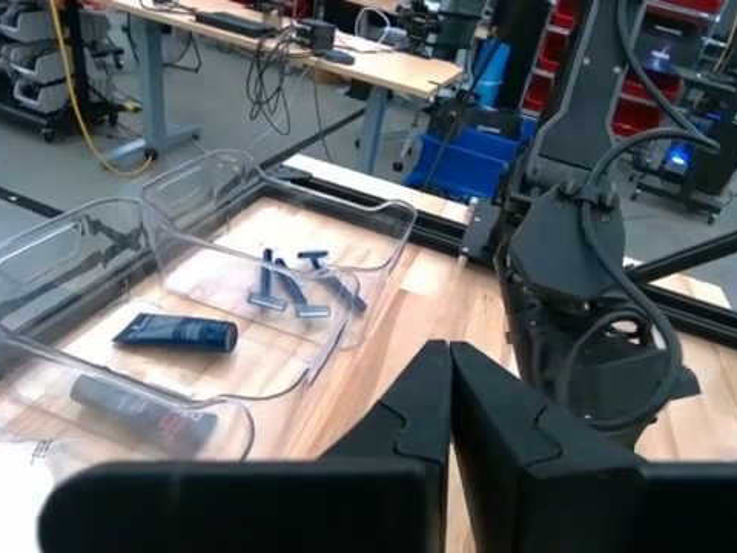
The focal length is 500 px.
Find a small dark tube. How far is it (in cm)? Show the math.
Pixel: (183, 332)
Edges: (126, 328), (237, 338)
Apparent span = sqrt((237 - 126)^2 + (338 - 328)^2) = 111 px
Real span: about 10.3 cm
Depth = focal length * real span / apparent span = 500 * 10.3 / 111 = 46.4 cm
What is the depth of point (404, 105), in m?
3.67
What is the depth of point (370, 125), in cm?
231.2
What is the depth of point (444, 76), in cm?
212.8
